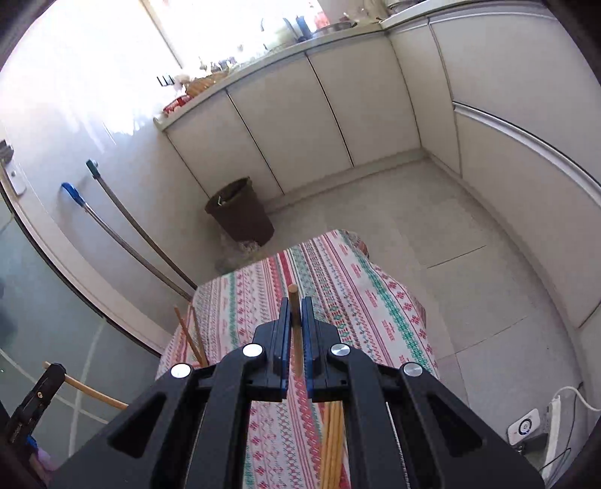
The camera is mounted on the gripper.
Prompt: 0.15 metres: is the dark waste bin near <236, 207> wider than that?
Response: Yes

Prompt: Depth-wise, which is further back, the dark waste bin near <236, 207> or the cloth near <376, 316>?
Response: dark waste bin

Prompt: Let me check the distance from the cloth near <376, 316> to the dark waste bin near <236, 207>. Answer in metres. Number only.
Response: 0.784

